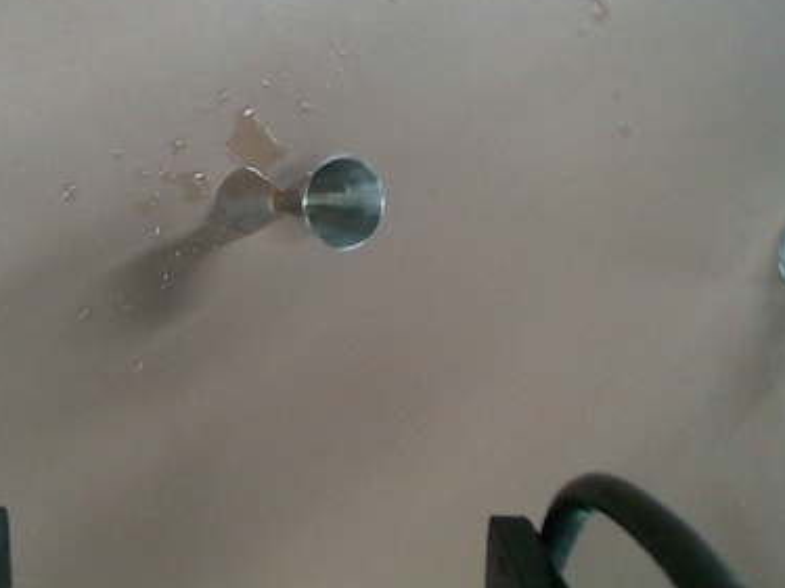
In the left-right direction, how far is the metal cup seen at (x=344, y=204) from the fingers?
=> right by 3.3 centimeters
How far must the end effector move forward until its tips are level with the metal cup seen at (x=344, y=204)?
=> 27.0 centimeters
